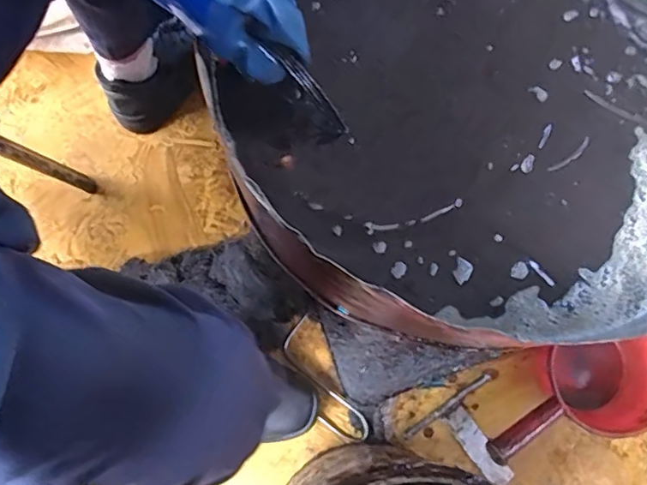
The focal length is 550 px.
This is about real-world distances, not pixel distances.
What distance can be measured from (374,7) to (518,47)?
0.476 ft

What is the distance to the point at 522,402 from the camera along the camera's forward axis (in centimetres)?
73.7

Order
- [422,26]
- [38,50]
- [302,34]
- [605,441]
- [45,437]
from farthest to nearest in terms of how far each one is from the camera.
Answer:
[38,50]
[605,441]
[422,26]
[302,34]
[45,437]

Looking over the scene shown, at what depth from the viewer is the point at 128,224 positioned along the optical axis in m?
0.79

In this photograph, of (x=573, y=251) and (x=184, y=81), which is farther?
(x=184, y=81)

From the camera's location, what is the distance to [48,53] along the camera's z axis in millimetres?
834

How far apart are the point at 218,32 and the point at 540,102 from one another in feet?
0.98

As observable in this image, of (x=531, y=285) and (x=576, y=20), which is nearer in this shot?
(x=531, y=285)

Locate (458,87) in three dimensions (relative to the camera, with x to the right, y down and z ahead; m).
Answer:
(0.129, -0.147, 0.515)

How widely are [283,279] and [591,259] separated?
1.237 ft

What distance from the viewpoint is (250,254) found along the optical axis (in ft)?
2.33

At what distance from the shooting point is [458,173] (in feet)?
1.62

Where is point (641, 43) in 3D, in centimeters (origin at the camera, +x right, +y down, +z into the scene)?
(31.0, -19.4, 51.7)

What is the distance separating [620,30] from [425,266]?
12.16 inches

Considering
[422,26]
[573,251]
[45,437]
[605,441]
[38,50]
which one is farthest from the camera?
[38,50]

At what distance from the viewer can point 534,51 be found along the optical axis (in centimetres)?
51.1

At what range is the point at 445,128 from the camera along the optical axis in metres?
0.51

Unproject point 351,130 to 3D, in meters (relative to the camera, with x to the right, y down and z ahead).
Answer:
(0.027, -0.104, 0.507)

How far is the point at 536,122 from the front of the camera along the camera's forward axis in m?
0.50

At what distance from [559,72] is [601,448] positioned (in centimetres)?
51.3

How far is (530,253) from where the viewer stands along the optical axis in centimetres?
47.9

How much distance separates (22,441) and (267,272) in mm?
415

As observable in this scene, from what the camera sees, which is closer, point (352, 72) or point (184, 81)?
point (352, 72)
